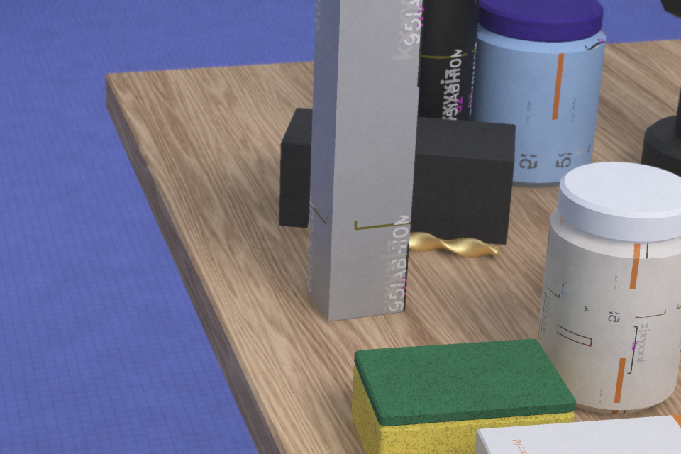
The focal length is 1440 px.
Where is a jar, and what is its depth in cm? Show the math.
Position in the image: (540, 81)
Edges: (473, 86), (598, 96)
Apparent size = sqrt((598 - 473)^2 + (96 - 86)^2) = 125 px
Physical size: about 7.8 cm
Depth = focal length * physical size / apparent size = 1440 * 7.8 / 125 = 89.9 cm
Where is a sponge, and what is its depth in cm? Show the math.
Position in the image: (453, 394)
Edges: (352, 406), (570, 391)
Apparent size = sqrt((570 - 352)^2 + (406 - 391)^2) = 219 px
Physical size: about 9.7 cm
Depth = focal length * physical size / apparent size = 1440 * 9.7 / 219 = 63.8 cm
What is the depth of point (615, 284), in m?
0.634
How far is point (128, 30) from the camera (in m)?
3.477
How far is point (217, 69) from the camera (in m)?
1.099
